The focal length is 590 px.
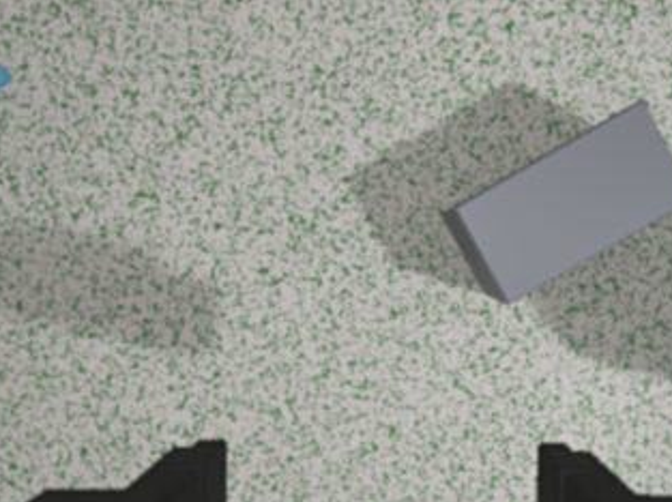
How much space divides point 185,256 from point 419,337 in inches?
4.09

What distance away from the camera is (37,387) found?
0.261 m

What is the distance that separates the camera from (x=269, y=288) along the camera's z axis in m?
0.253

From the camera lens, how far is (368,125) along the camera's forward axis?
0.249m

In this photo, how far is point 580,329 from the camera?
0.243 metres

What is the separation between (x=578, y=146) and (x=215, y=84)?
0.145m

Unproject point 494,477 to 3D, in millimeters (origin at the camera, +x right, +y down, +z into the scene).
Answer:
(69, 99, 246)

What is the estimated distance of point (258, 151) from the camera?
253 mm

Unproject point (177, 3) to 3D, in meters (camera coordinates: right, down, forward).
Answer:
(-0.063, -0.098, 0.255)

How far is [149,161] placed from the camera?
25.6cm

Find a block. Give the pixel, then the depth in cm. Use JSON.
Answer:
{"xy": [567, 204], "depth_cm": 19.7}

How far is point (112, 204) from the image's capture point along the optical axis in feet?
0.846

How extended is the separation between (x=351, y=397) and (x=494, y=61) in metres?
0.152

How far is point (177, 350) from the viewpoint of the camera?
0.257m
